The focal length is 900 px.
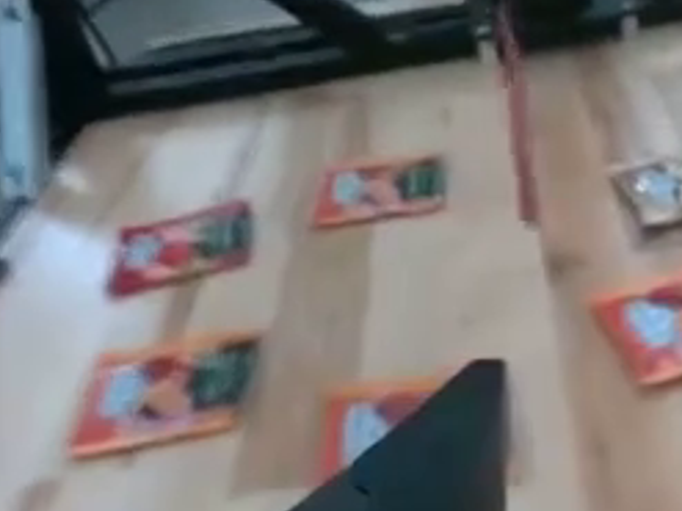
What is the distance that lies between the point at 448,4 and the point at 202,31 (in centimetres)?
21.4

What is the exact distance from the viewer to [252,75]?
27.54 inches

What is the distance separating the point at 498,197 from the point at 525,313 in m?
0.107

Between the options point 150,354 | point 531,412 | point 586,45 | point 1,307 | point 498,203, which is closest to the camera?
point 531,412

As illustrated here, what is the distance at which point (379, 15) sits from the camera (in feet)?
2.444

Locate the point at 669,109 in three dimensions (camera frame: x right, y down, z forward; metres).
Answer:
(0.202, -0.091, 0.526)

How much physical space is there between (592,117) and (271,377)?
10.48 inches

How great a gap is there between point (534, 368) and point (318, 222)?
0.184 meters

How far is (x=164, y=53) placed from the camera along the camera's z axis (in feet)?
2.543

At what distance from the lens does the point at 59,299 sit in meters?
0.516

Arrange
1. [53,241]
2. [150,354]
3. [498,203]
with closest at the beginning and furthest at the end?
[150,354]
[498,203]
[53,241]

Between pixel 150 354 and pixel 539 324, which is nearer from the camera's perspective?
pixel 539 324

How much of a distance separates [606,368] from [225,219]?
0.263m

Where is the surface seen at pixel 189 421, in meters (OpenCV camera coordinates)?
(-0.061, 0.069, 0.399)

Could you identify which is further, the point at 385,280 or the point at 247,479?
the point at 385,280

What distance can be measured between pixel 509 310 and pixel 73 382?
20.4cm

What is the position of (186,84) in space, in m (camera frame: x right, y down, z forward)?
(-0.112, -0.129, 0.711)

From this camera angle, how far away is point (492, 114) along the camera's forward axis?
580mm

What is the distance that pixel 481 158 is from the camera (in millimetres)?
534

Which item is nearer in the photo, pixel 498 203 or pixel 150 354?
pixel 150 354

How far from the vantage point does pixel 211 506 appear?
0.357 metres

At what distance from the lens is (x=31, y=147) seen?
0.652 meters

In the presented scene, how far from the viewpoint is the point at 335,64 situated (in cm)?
68.9
